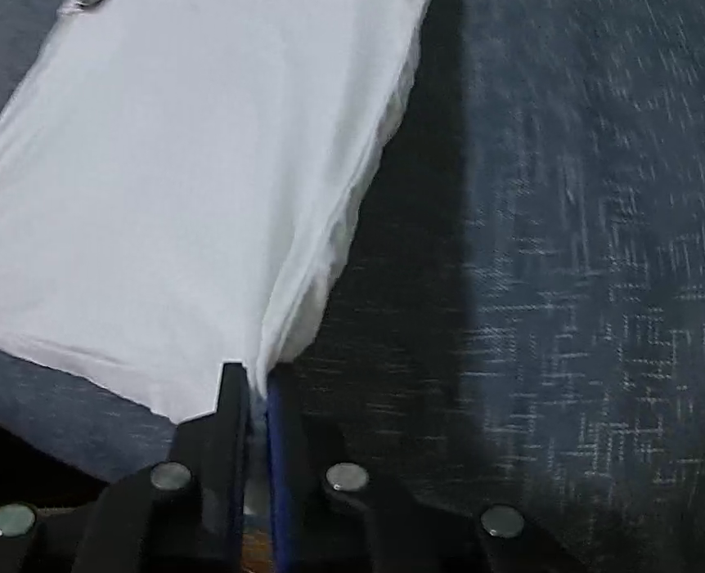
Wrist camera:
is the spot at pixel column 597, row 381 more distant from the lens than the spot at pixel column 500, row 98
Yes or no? No.
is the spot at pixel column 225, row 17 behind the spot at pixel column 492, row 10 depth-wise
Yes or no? Yes.
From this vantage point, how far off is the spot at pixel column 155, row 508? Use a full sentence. The camera depth at the spot at pixel column 155, row 508 is 7.6 cm.
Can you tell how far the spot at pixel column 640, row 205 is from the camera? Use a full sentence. The spot at pixel column 640, row 205 appears at a camera distance of 18.6 cm.
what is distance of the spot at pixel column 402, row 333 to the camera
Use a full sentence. From where the picture was taken, the spot at pixel column 402, row 333 is about 22.1 cm away.
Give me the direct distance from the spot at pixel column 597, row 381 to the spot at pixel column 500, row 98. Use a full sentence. The spot at pixel column 597, row 381 and the spot at pixel column 500, row 98 sit about 14.3 cm from each other.
